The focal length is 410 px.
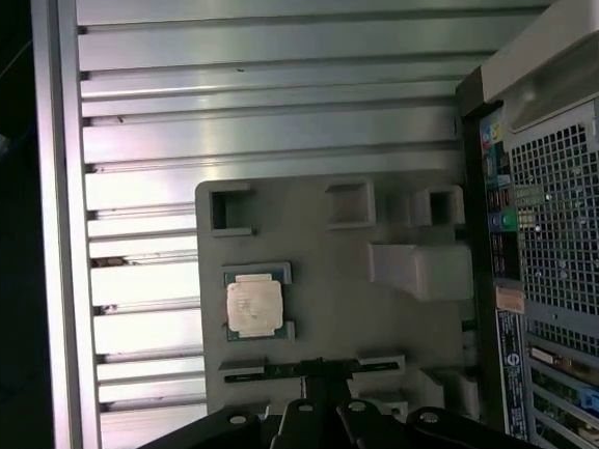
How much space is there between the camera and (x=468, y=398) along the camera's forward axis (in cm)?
31.4

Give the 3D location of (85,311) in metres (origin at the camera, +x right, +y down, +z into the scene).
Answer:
(-0.177, 0.072, 0.337)

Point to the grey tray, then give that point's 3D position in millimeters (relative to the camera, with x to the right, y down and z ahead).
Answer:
(321,267), at (18, 35, 343)

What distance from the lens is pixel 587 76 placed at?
0.22 metres

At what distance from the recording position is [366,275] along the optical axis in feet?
1.13

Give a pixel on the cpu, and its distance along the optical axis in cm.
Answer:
(253,307), 32.4 cm

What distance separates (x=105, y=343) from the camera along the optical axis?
33.8 cm

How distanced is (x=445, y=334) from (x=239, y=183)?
8.43 inches

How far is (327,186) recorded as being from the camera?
0.32 m

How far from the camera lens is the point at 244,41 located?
1.155ft

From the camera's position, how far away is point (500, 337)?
1.108ft

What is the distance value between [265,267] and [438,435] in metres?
0.24

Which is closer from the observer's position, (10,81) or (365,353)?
(365,353)

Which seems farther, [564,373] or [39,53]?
[39,53]

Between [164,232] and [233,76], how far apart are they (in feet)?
0.48

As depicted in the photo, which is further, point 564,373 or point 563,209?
point 564,373

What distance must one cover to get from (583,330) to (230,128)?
29.0 centimetres

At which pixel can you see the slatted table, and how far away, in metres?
(279, 71), 0.354 metres

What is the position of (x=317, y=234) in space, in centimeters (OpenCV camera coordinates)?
(1.5, 0.9, 34.3)

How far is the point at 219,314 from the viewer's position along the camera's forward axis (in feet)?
1.10
